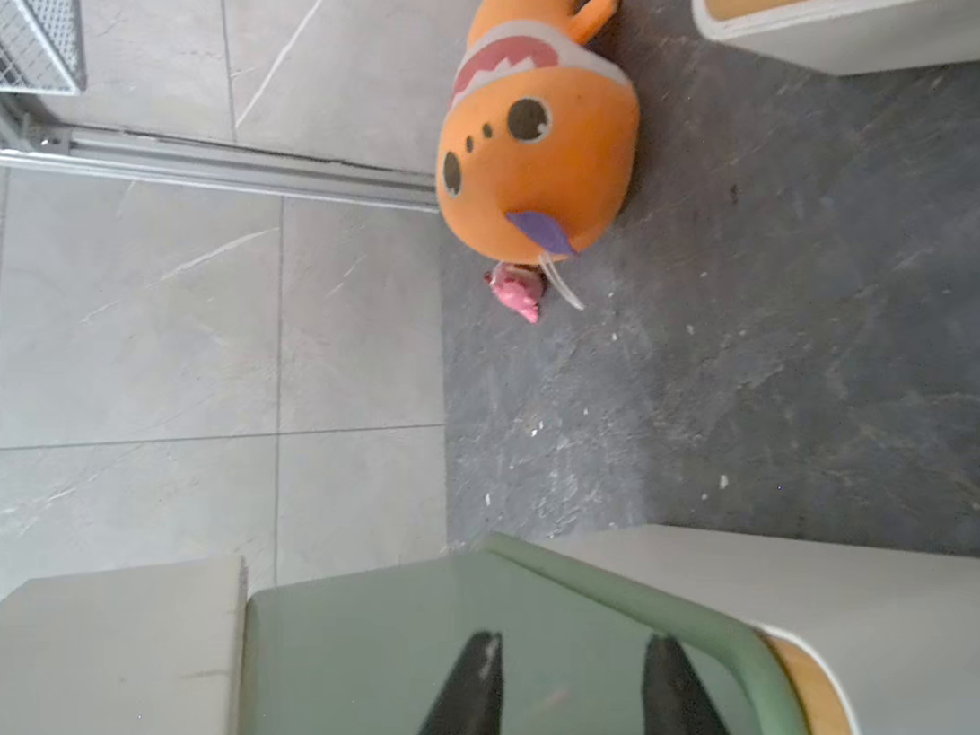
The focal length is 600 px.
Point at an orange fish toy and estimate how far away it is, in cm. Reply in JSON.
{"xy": [541, 151], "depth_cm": 29.6}
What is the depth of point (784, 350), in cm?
24.6
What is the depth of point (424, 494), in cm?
73.9
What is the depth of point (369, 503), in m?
0.711
